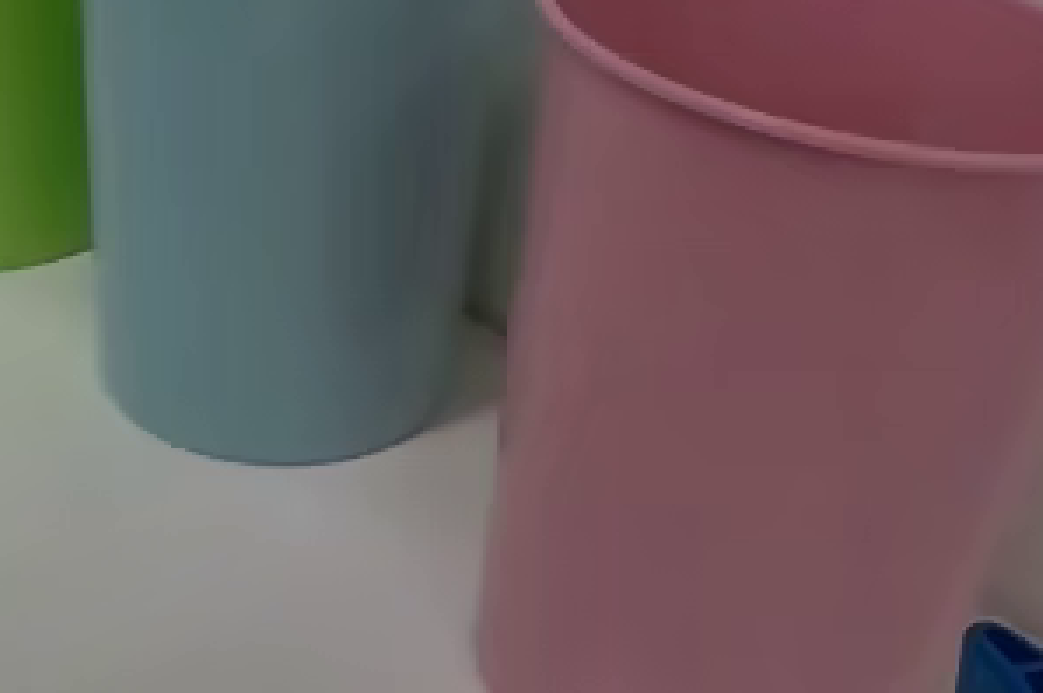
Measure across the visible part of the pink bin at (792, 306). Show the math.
True size ≈ 13.9 cm
Edge pixels: (512, 367), (1041, 416)
Apparent size = √((1041 − 512)² + (416 − 367)²) = 531 px
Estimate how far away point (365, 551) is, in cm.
50.0
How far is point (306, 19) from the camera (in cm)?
44.6
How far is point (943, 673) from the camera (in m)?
0.404
